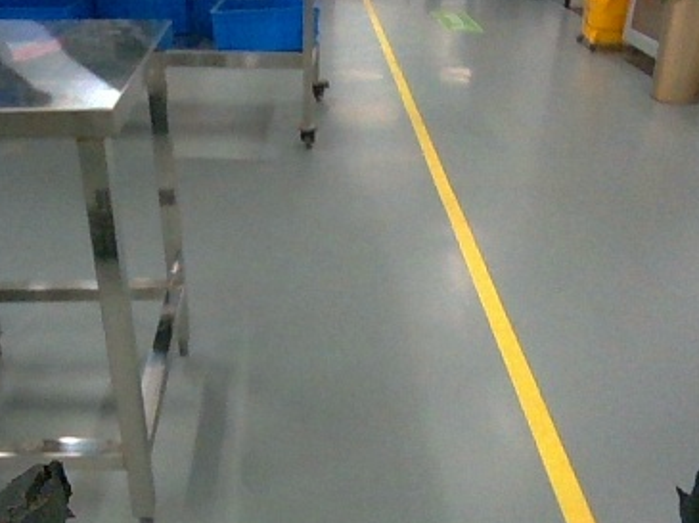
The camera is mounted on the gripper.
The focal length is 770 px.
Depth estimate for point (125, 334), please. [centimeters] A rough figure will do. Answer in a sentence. The depth of point (125, 334) is 116 cm.
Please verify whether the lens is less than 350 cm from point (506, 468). yes
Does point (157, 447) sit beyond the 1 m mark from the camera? yes
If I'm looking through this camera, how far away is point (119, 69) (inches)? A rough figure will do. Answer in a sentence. Measured from the camera, point (119, 69) is 46 in away.
